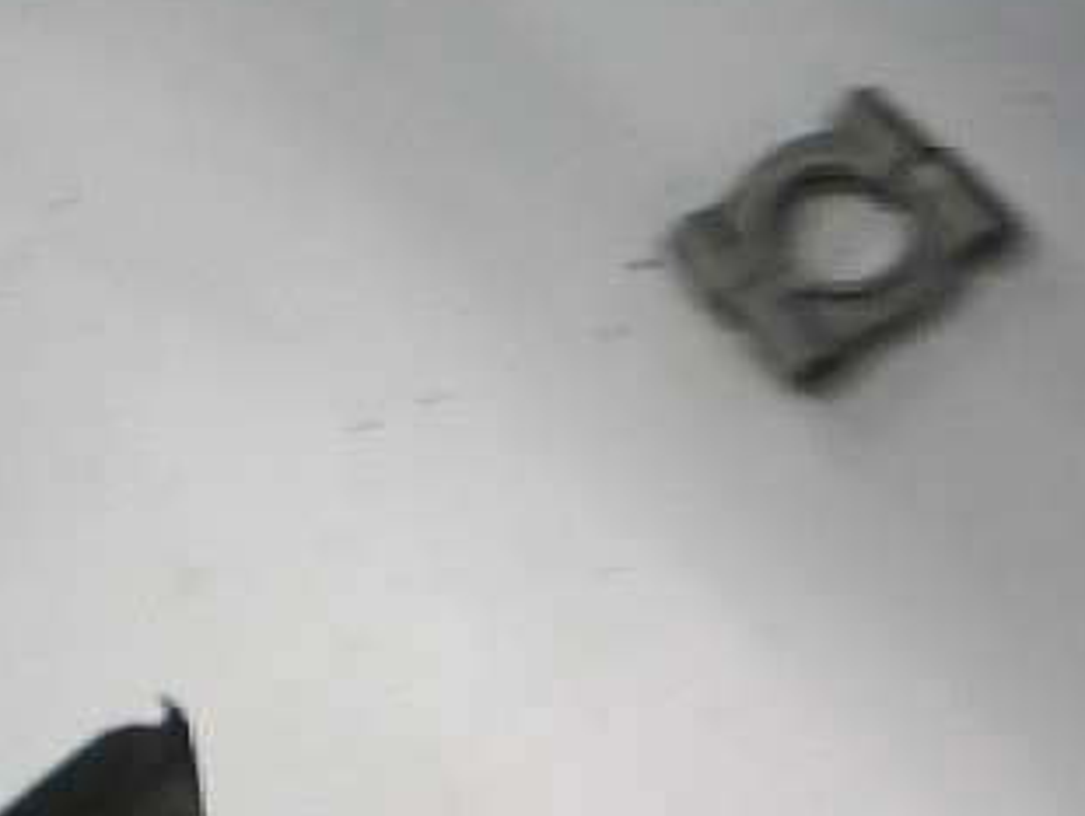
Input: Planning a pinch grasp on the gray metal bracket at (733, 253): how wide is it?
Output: about 5.1 cm
